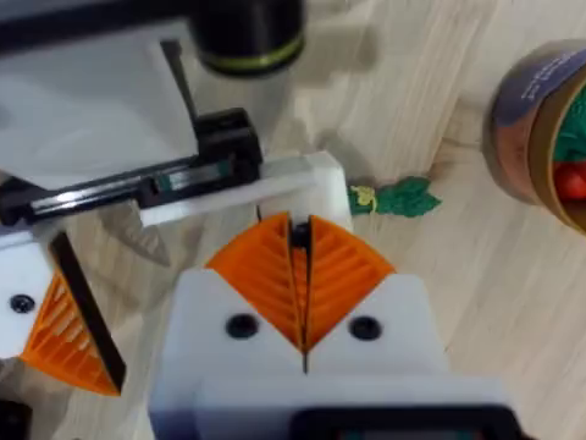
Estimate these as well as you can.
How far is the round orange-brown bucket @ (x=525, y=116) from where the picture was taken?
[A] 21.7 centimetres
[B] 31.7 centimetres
B

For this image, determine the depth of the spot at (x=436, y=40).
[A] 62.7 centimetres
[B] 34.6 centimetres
B

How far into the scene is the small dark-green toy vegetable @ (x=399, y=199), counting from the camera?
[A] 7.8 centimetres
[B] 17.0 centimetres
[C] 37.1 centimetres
C

